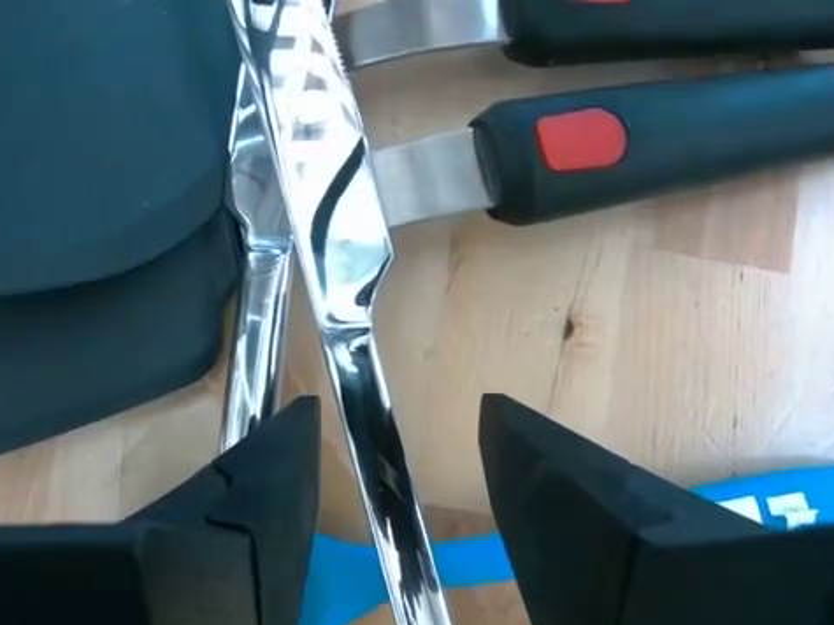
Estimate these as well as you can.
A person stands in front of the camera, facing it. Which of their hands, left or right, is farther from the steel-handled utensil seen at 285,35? Left
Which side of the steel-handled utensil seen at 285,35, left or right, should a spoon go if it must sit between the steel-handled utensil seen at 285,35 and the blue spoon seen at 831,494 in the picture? Right
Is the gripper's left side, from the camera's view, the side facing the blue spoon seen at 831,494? No
